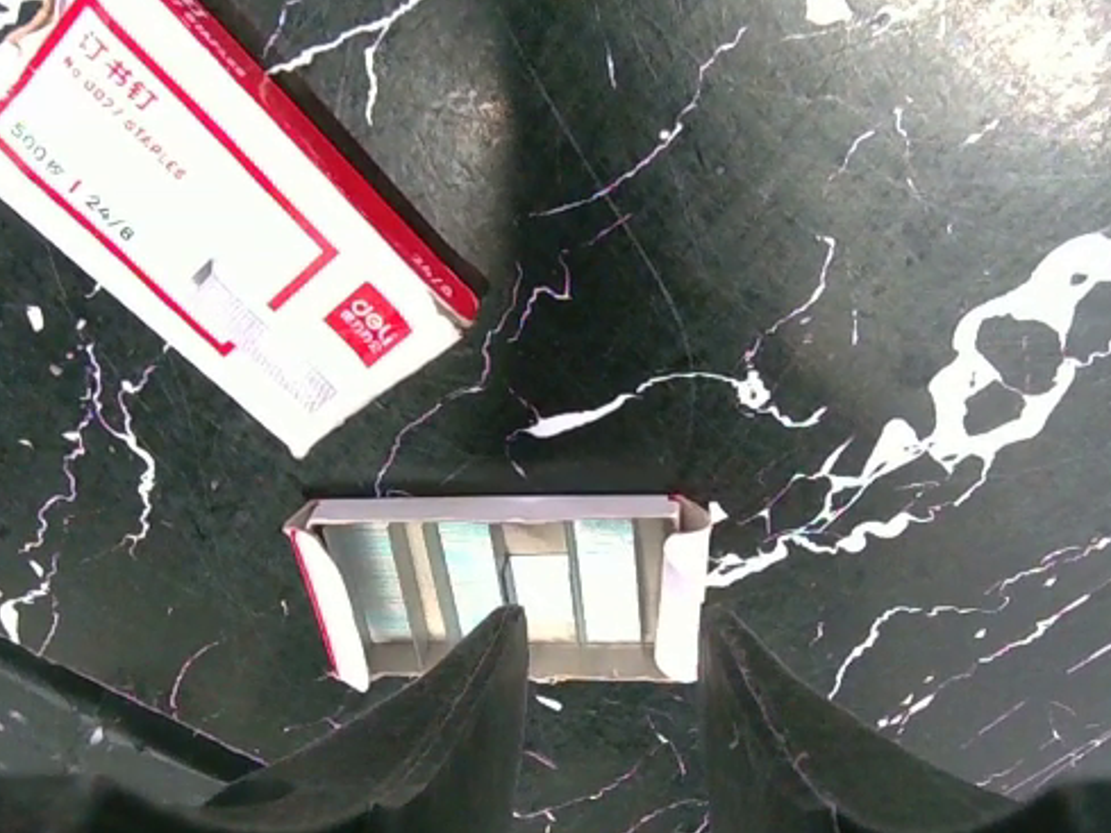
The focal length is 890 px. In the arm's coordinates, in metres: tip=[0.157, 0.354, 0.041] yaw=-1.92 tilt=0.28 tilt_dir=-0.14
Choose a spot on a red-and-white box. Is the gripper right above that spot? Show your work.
Red-and-white box: pixel (121, 121)
Going straight down, the gripper lands at: (617, 556)
Gap right in the picture ≈ -0.066 m
Gap up in the picture ≈ 0.076 m
Picture right, in the arm's axes = (cos(yaw), sin(yaw)) = (cos(-1.92), sin(-1.92)) = (-0.342, -0.940)
Picture up, in the arm's axes = (-sin(yaw), cos(yaw)) = (0.940, -0.342)
Move = gap right × picture right + gap up × picture up = -0.066 × (-0.342, -0.940) + 0.076 × (0.940, -0.342) = (0.094, 0.036) m
New position = tip + move = (0.157, 0.354) + (0.094, 0.036) = (0.251, 0.390) m
Length of the move = √(0.094² + 0.036²) = 0.101 m
Lined up (within 0.02 m)? 0.101 ≥ 0.02, so no
